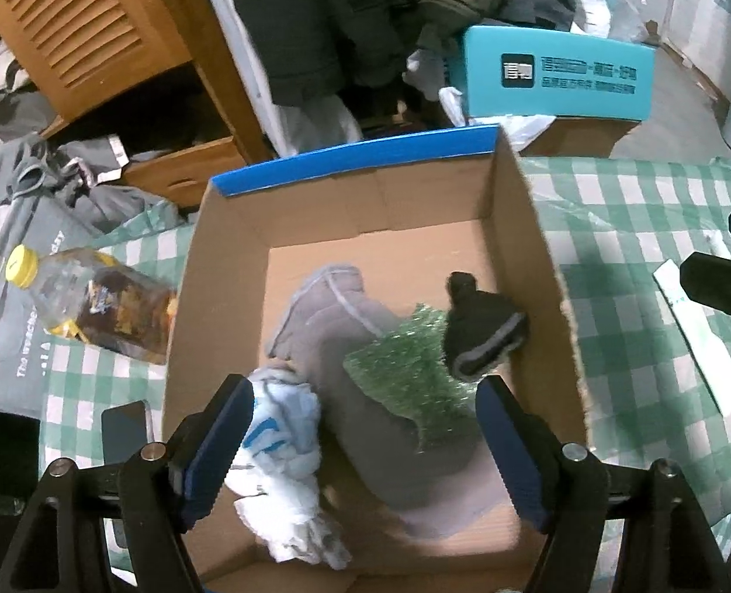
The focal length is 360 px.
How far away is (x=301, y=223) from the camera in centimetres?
31.4

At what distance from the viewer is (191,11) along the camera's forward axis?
428 millimetres

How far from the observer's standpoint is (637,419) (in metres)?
0.225

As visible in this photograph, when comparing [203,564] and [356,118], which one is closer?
[203,564]

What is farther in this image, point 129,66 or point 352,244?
point 129,66

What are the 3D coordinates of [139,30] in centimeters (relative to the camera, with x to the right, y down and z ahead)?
(-39.2, -45.6, 39.6)

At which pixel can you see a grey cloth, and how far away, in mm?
(365, 445), 216 mm

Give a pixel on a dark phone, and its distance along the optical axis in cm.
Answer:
[125, 433], 29.7 cm

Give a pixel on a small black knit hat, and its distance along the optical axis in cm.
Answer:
(482,334), 22.0 cm

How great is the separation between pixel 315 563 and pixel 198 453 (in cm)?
20.9

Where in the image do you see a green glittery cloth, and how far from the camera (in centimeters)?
(412, 375), 21.6 centimeters

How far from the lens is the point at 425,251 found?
0.314 meters

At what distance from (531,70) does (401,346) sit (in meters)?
0.431

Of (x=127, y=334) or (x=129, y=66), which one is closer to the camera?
(x=127, y=334)

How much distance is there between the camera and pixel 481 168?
24.7cm

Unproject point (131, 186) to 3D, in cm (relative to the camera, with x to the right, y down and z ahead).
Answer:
(-60.4, -27.8, 74.7)

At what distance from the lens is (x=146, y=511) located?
0.051 metres

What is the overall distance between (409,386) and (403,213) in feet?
0.513

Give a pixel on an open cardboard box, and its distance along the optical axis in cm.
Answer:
(353,159), 24.2 cm

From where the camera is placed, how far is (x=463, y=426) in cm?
21.6

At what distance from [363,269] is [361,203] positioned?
6.1 cm

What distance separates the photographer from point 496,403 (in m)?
0.095
